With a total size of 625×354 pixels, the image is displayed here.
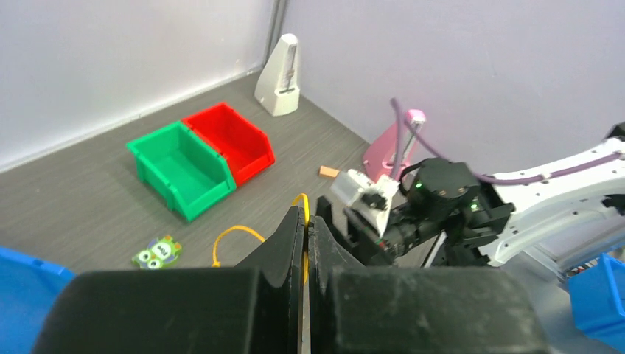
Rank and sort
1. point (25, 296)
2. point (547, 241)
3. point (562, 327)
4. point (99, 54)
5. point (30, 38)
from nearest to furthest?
point (25, 296) < point (30, 38) < point (99, 54) < point (562, 327) < point (547, 241)

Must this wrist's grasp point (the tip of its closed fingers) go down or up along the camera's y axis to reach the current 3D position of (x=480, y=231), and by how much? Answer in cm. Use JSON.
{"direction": "down", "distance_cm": 5.0}

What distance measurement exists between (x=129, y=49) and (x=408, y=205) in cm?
63.5

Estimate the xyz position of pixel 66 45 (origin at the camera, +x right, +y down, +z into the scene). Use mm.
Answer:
(-434, -234, 556)

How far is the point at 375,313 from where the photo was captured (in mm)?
31

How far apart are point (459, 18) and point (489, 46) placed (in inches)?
3.53

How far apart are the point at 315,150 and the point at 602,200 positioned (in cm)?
57.2

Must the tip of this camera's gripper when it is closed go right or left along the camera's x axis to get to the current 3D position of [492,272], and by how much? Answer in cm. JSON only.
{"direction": "right", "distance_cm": 2.3}

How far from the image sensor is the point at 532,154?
0.743m

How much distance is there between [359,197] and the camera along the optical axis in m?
0.332

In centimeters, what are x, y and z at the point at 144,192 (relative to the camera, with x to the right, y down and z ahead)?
(-33.2, 2.8, 62.7)

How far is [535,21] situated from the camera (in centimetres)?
62.0

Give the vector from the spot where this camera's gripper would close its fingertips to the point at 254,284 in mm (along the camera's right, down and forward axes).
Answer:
(-3, -6, -113)

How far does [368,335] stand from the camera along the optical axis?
30 mm

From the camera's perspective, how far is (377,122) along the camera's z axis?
3.085 feet

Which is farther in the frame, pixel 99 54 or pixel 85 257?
pixel 99 54

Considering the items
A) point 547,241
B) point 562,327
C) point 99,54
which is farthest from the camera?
point 547,241

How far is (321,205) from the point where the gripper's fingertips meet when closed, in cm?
24.5

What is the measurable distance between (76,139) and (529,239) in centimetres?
87.7

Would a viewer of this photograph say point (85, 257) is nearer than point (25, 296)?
No

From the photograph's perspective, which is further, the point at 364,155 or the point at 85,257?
the point at 364,155

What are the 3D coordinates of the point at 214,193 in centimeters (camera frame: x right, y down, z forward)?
(-19.0, 3.1, 62.1)

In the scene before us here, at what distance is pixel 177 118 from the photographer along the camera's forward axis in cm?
77.9

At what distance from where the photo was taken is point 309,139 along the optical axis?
866 mm

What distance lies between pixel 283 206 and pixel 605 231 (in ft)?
2.462

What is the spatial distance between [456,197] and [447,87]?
1.741 ft

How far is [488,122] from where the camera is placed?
762mm
